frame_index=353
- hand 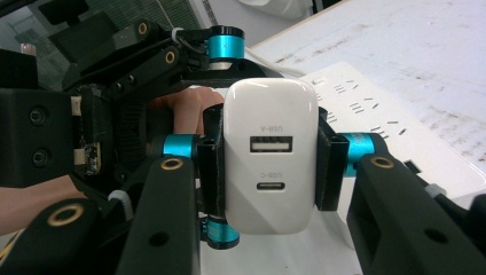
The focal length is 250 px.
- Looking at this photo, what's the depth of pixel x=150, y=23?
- ~11.2 cm
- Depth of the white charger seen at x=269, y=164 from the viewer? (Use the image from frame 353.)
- ~8.8 cm
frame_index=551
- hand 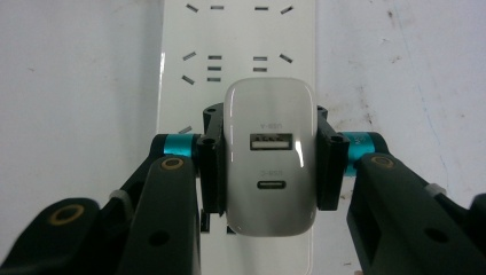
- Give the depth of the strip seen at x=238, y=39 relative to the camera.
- ~13.9 cm
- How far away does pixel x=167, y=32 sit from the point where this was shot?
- ~14.0 cm
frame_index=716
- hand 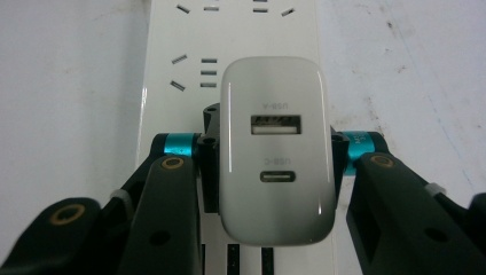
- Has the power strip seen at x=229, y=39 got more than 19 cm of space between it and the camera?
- no
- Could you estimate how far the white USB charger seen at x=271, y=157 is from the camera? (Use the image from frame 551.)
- ~9.1 cm
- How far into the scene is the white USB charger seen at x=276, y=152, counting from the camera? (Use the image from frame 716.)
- ~6.1 cm
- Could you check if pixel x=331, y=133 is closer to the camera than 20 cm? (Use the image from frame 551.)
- yes
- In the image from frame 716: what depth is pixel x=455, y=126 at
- ~15.0 cm
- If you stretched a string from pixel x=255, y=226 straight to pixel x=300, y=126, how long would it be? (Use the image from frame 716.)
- ~2.7 cm
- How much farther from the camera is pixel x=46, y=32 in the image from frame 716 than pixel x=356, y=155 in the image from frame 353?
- 6.5 cm
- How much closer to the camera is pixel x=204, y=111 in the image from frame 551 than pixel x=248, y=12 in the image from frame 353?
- 159.4 cm
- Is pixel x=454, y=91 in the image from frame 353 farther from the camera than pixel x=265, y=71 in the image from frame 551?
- yes
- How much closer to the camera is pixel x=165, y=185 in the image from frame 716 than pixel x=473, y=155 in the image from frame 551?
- 9.6 cm
